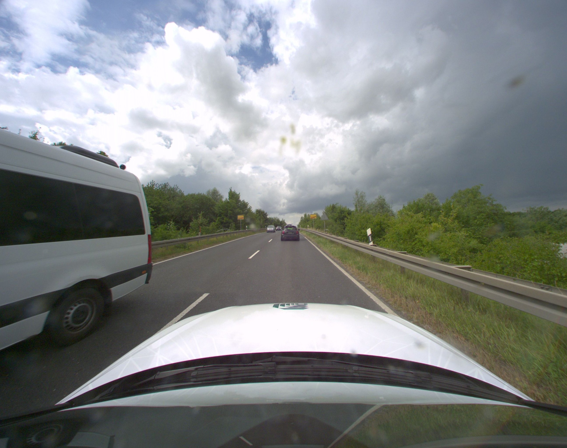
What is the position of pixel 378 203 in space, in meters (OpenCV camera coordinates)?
(13.22, -2.83, 30.90)

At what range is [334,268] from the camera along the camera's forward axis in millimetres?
7253

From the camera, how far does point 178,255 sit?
5.41 metres

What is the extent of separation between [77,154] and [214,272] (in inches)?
183

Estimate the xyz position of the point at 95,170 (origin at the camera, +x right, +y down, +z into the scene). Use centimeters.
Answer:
(-294, -78, 324)

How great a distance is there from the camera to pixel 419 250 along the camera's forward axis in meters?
7.93

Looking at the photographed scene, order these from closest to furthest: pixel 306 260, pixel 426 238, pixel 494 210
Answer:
pixel 426 238, pixel 306 260, pixel 494 210

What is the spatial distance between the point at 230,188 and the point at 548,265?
44481 millimetres

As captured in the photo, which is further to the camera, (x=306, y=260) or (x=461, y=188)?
(x=461, y=188)

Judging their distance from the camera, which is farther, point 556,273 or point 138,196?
point 556,273

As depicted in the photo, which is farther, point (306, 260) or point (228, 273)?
point (306, 260)

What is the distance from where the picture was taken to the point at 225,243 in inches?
678

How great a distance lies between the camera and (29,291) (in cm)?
228

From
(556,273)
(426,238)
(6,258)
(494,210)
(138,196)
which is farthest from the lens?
(494,210)

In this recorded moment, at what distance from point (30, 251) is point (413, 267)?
5918mm

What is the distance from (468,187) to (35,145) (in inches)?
1570

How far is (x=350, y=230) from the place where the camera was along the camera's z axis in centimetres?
1691

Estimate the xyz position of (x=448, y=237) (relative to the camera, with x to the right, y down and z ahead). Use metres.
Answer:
(6.48, 0.59, 8.53)

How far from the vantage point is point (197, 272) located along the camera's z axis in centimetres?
687

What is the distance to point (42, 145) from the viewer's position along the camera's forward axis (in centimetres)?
261

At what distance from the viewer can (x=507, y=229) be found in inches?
871

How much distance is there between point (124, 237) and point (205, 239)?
14482 millimetres

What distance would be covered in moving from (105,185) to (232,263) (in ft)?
18.4
